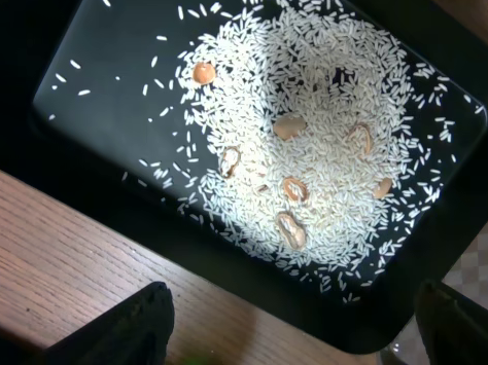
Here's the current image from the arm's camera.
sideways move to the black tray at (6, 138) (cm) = left by 15.5
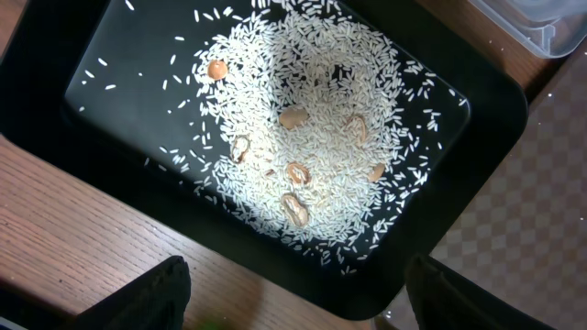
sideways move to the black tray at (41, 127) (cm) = left by 15.5
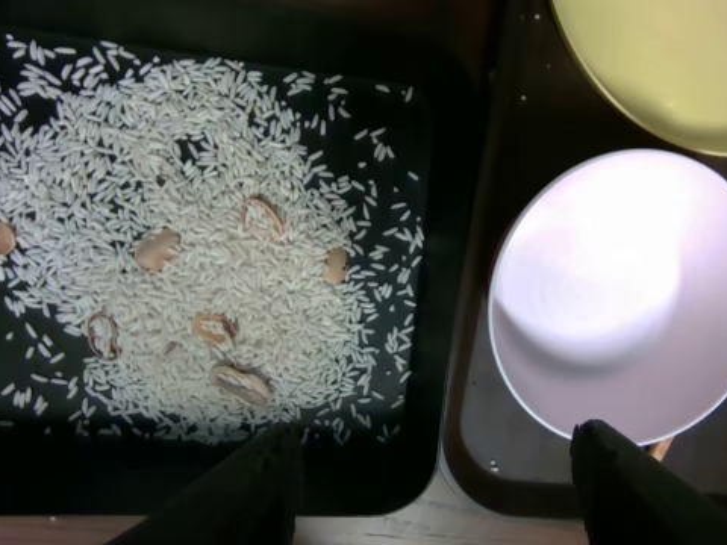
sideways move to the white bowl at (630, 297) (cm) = right by 9.6
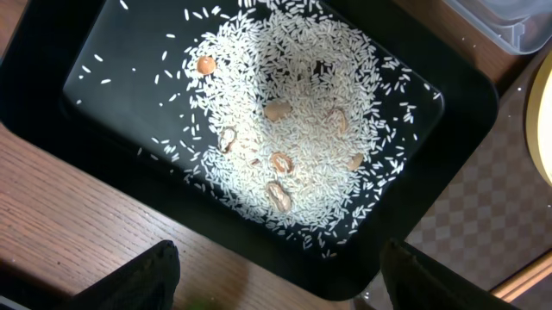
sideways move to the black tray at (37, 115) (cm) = left by 15.6
